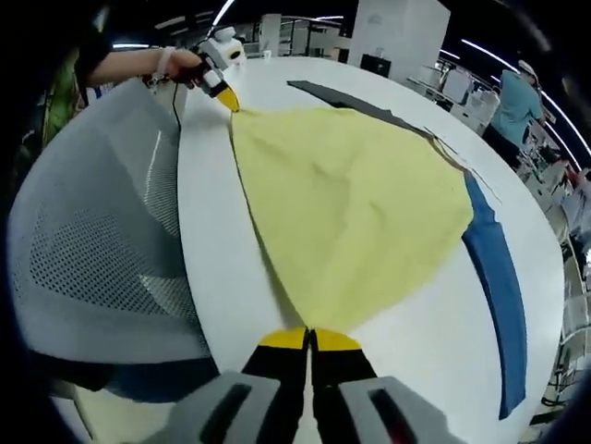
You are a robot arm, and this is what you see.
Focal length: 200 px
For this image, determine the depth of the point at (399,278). The depth is 15.2 cm.
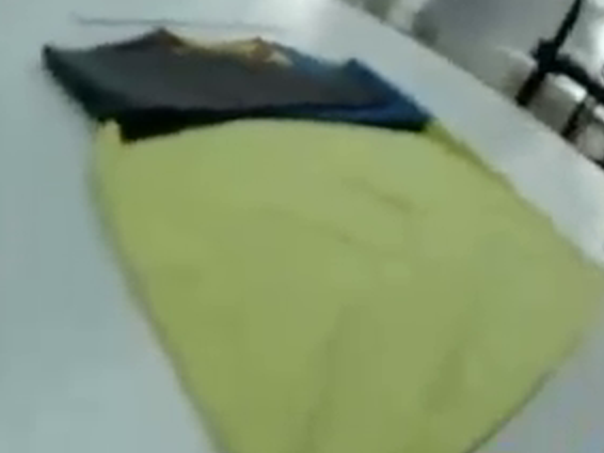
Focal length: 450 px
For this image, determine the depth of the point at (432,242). The depth is 27.4 cm.
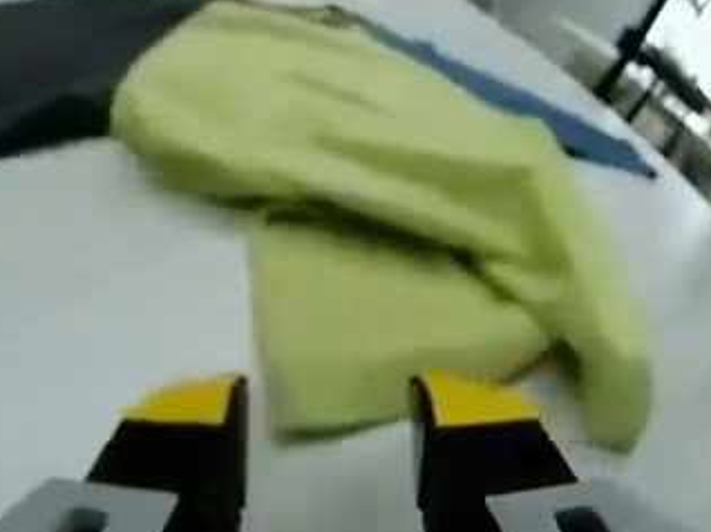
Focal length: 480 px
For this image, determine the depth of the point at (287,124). The depth is 21.6 cm.
